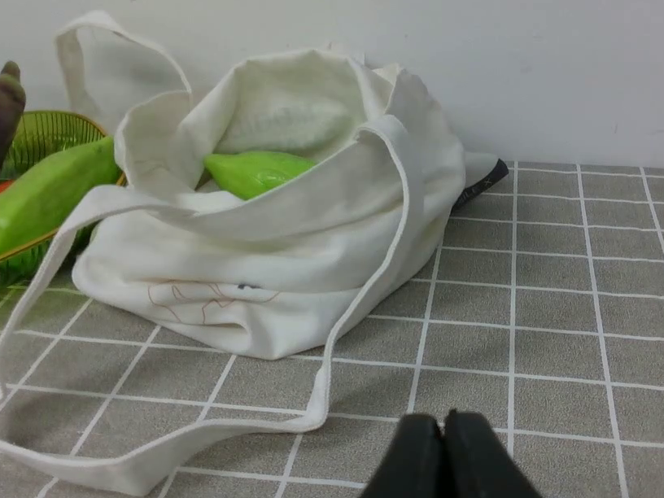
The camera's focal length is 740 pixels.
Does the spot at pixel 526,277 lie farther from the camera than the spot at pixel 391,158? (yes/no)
Yes.

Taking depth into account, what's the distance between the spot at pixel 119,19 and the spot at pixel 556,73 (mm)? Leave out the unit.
327

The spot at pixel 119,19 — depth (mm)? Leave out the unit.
580

